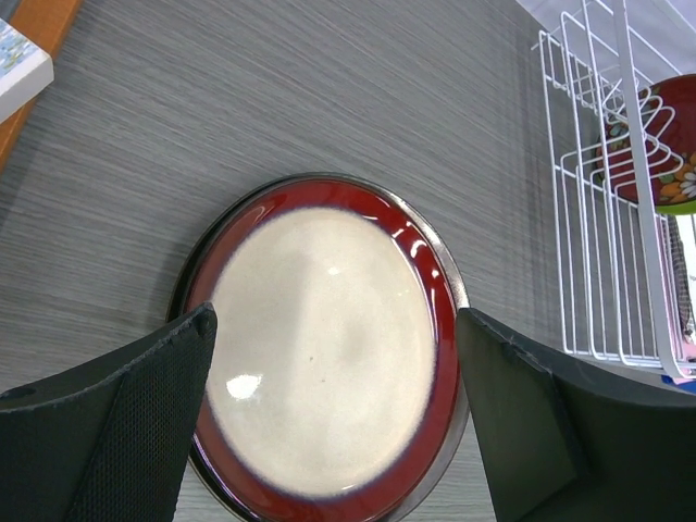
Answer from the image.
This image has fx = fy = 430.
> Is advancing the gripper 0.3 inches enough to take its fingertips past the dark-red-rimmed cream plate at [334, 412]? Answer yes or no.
no
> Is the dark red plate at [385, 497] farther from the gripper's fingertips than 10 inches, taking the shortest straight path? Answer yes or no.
no
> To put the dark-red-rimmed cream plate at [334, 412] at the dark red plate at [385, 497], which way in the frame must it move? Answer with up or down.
down
